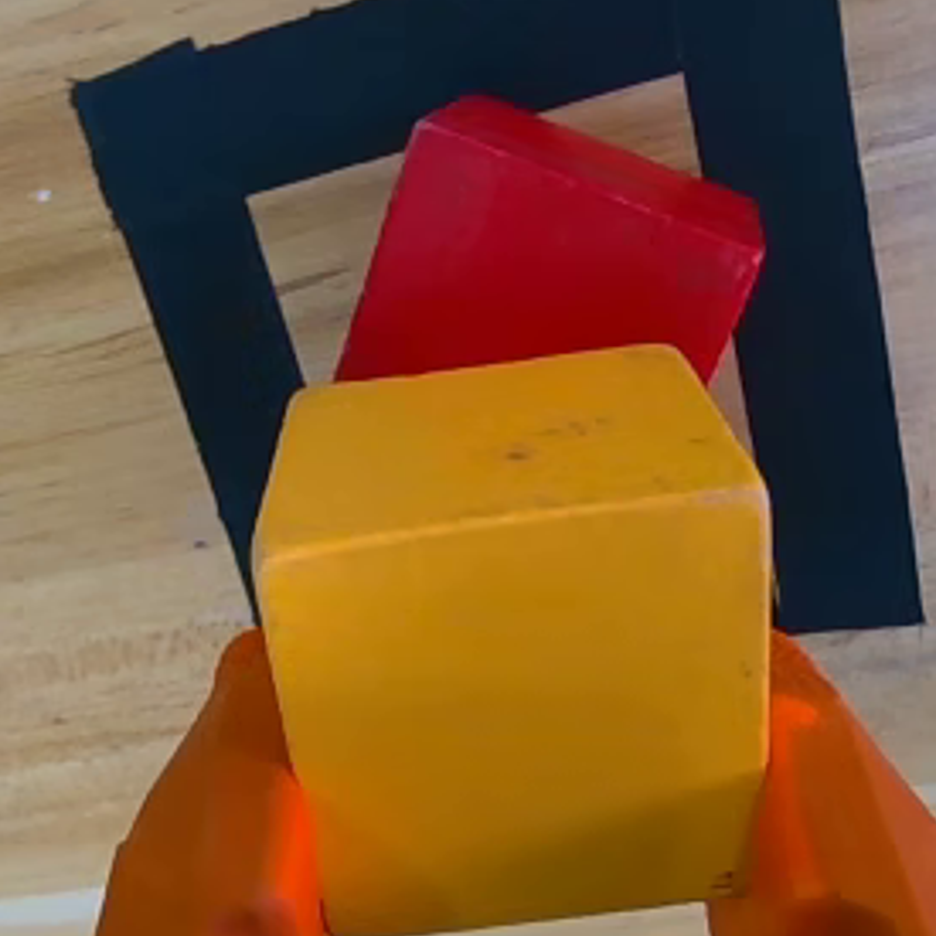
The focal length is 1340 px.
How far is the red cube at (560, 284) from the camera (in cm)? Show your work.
True size: about 4.0 cm
Endpoints: (384, 229), (731, 338)
Size in the image = sqrt((731 - 384)^2 + (338 - 229)^2) = 364 px
Distance = focal length * true size / size in the image = 1340 * 4.0 / 364 = 14.7 cm
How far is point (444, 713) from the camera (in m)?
0.116
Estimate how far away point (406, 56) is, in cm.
17.7
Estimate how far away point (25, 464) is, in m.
0.212
